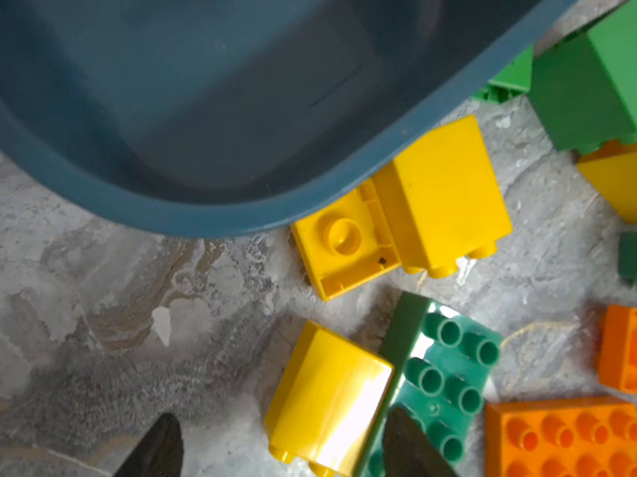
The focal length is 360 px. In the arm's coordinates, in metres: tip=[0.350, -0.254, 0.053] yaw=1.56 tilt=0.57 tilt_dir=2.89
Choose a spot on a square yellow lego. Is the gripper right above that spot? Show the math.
Square yellow lego: at (438, 191)
Going straight down, the gripper lands at: (261, 381)
Error right in the picture ≈ 0.052 m
Error up in the picture ≈ 0.062 m
Picture right, in the arm's axes = (cos(yaw), sin(yaw)) = (cos(1.56), sin(1.56)) = (0.011, 1.000)
Picture up, in the arm's axes = (-sin(yaw), cos(yaw)) = (-1.000, 0.011)
Move = error right × picture right + error up × picture up = 0.052 × (0.011, 1.000) + 0.062 × (-1.000, 0.011) = (-0.061, 0.053) m
New position = tip + move = (0.350, -0.254) + (-0.061, 0.053) = (0.289, -0.201) m
Distance to move = √((-0.061)² + 0.053²) = 0.081 m
Lined up (within 0.02 m)? 0.081 ≥ 0.02, so no
